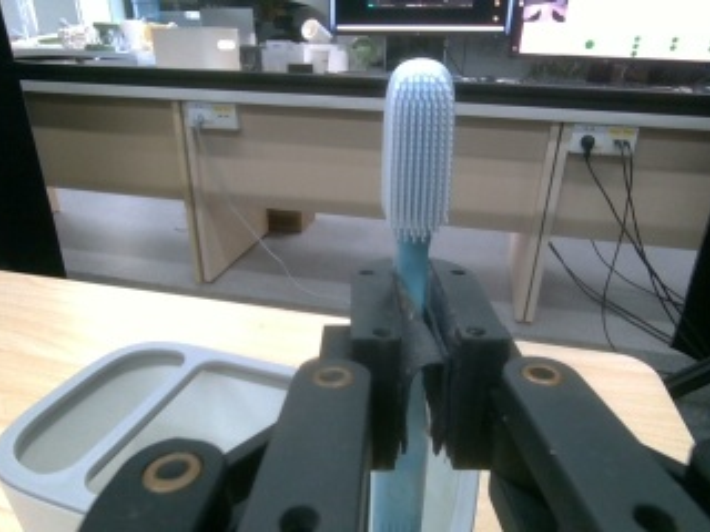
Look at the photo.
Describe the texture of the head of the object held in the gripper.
It is covered in dense rows of small, pale bristles.
Of the two, the surface at x=513, y=315 and the surface at x=706, y=169, which is closest to the camera?
The nearer to the camera, of the surface at x=513, y=315 and the surface at x=706, y=169, is the surface at x=706, y=169.
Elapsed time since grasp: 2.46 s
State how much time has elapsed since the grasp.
2.46 s
Please tell me the depth of the blue toothbrush at x=420, y=156 as seen from the camera. Answer in centimeters.
The blue toothbrush at x=420, y=156 has a depth from the camera of 9 centimetres.
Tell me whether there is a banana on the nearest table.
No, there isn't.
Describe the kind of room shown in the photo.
It looks like an office or lab with long desks and monitors.
